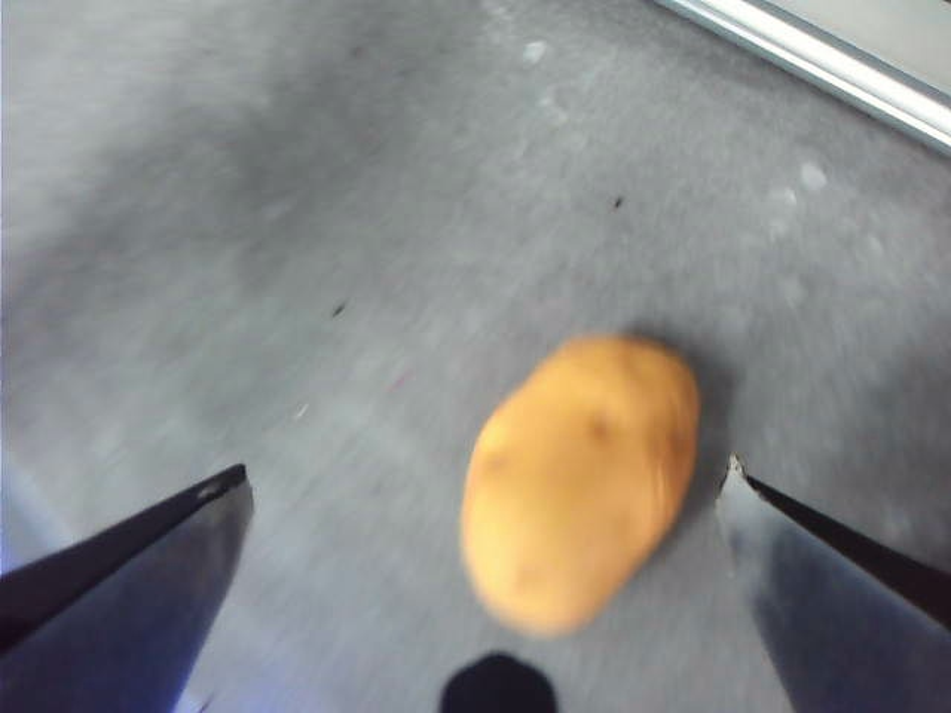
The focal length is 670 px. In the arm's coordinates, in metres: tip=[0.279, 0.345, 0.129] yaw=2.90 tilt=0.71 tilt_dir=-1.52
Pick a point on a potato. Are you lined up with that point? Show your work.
Potato: at (580, 479)
Going straight down, the gripper lands at: (533, 507)
Error right in the picture ≈ 0.014 m
Error up in the picture ≈ 0.007 m
Picture right, in the arm's axes = (cos(yaw), sin(yaw)) = (cos(2.90), sin(2.90)) = (-0.971, 0.239)
Picture up, in the arm's axes = (-sin(yaw), cos(yaw)) = (-0.239, -0.971)
Move = error right × picture right + error up × picture up = 0.014 × (-0.971, 0.239) + 0.007 × (-0.239, -0.971) = (-0.015, -0.003) m
New position = tip + move = (0.279, 0.345) + (-0.015, -0.003) = (0.264, 0.342) m
Length of the move = √((-0.015)² + (-0.003)²) = 0.015 m
Lined up (within 0.02 m)? 0.015 < 0.02, so yes
